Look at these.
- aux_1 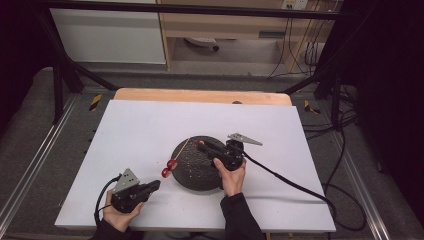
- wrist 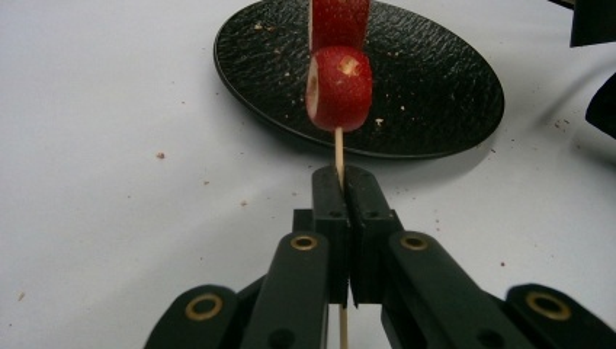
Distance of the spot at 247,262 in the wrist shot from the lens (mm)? 142 mm
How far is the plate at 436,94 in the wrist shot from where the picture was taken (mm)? 230 mm
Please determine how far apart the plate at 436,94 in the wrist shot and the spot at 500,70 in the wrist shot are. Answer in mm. 112 mm
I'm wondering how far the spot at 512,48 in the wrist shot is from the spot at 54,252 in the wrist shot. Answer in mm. 408 mm
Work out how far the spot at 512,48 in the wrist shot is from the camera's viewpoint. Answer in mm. 325 mm
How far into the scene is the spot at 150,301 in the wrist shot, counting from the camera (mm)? 127 mm
